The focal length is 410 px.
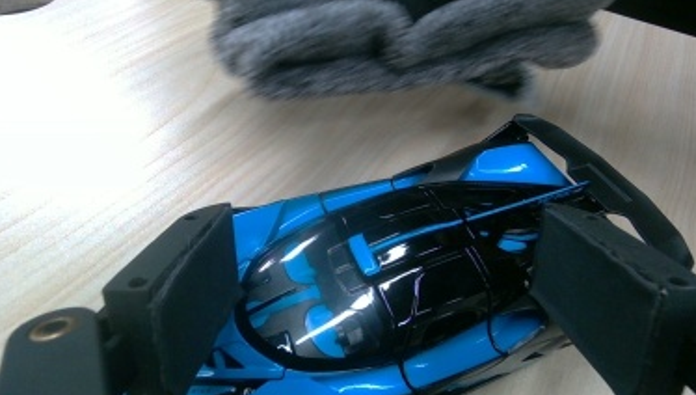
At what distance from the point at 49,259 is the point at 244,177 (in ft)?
0.226

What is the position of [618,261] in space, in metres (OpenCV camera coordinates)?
(0.045, 0.011, 0.067)

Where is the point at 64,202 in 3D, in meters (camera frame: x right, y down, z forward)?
(-0.102, 0.002, 0.143)

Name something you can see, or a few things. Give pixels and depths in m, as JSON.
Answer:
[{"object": "car", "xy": [389, 287], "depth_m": 0.095}, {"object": "cloth", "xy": [399, 36], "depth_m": 0.135}]

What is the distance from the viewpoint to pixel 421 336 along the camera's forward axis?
0.093m

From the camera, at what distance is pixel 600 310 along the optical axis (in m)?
0.070

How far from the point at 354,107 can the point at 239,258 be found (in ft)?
0.376

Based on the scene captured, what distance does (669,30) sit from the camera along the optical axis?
28.3 cm

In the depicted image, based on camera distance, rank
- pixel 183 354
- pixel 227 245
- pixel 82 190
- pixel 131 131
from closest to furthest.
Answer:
pixel 183 354 → pixel 227 245 → pixel 82 190 → pixel 131 131

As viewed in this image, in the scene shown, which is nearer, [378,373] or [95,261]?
[378,373]

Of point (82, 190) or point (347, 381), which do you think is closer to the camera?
point (347, 381)

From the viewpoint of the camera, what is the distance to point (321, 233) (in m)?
0.107

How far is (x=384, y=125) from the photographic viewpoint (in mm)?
187

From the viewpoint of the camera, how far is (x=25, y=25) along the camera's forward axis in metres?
0.216

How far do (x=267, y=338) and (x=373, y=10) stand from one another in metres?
0.103

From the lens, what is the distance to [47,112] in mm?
173

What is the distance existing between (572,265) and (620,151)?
144 mm

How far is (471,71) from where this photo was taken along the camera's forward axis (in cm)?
14.4
